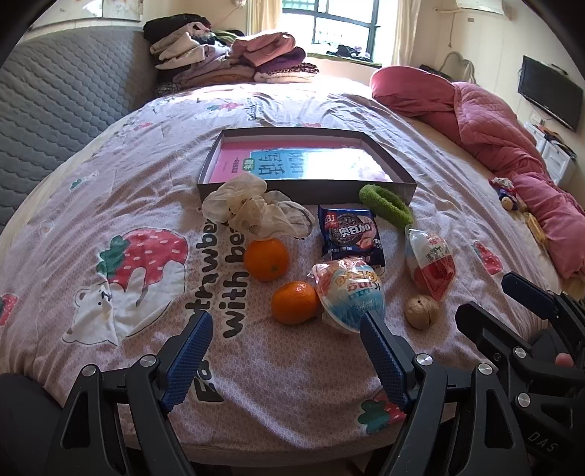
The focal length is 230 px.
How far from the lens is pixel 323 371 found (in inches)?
5.90

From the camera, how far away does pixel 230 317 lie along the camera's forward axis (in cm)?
17.8

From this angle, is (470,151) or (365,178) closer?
(365,178)

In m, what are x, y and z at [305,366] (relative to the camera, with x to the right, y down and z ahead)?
(0.010, 0.096, 0.152)

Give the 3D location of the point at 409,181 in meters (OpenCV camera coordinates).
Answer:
(0.179, -0.089, 0.311)

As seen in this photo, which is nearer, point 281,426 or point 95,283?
point 281,426

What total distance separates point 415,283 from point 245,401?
0.186 meters

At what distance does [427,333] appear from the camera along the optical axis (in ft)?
0.563

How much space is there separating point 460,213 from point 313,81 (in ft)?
4.045

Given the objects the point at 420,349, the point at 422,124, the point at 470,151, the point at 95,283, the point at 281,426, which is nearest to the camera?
the point at 281,426

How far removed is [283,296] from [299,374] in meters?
0.062

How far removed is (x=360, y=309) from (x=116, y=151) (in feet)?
1.996

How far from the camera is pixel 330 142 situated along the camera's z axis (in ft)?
1.467

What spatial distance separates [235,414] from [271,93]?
917mm

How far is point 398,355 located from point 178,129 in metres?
0.623

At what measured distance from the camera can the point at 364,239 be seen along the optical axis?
0.721ft

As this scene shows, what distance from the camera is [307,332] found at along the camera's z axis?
0.172 meters

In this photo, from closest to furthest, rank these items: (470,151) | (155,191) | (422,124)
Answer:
(155,191) < (470,151) < (422,124)

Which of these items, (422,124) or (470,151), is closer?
(470,151)

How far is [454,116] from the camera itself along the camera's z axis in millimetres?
633

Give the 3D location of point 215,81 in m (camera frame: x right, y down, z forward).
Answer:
(-0.437, -0.909, 1.046)

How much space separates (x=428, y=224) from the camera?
27.9 cm

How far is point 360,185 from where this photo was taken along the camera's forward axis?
280mm
